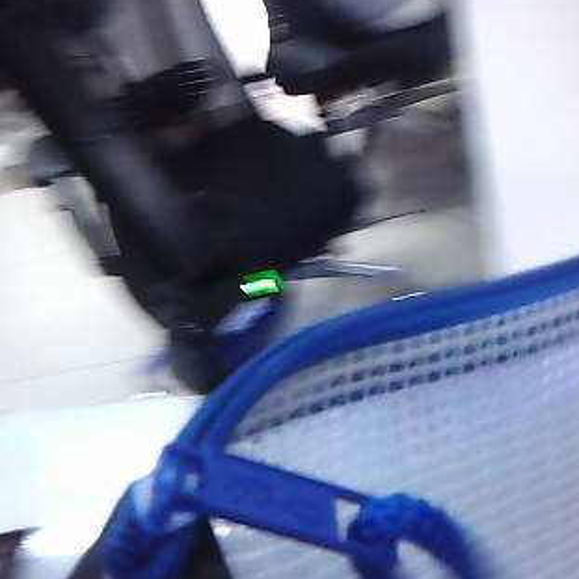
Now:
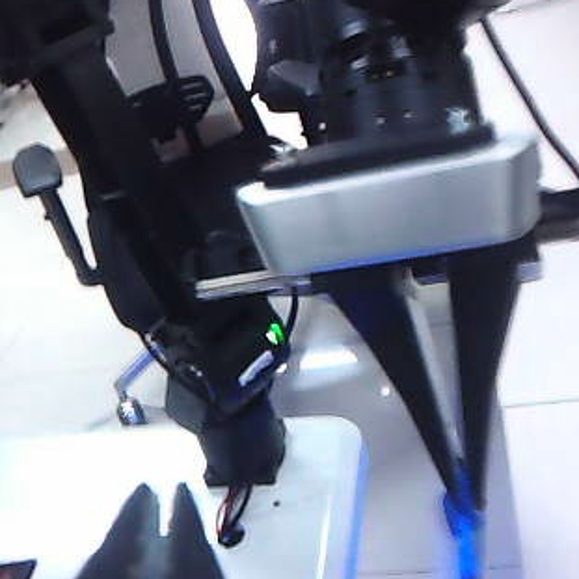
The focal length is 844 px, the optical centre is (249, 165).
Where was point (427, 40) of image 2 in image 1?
moved
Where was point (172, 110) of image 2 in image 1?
[182, 96]
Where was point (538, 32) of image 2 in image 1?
out of view
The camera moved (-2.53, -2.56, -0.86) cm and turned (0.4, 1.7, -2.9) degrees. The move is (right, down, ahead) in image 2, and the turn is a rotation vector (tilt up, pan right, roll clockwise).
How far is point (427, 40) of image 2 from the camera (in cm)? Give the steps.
In image 1: it moved, so can't triangulate
Depth by eye ≈ 29.3 cm
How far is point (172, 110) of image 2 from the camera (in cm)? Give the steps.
In image 1: (182, 96)
Lens distortion: small
Corrected for the turn = (182, 96) rotated by (-0.4, -1.7, 2.9) degrees = (160, 98)
Parallax in x = 160 − 172 = -12 px
Pixels from centre = 160 − 249 = -89 px
Depth = (focal length × move right − pixels from centre × move ahead) ÷ parallax = (844 × (-2.53) − (-89) × (-0.86)) ÷ (-12) = (-2135.32 − 76.54) ÷ (-12) = -2211.86 ÷ (-12) = 184.3 cm
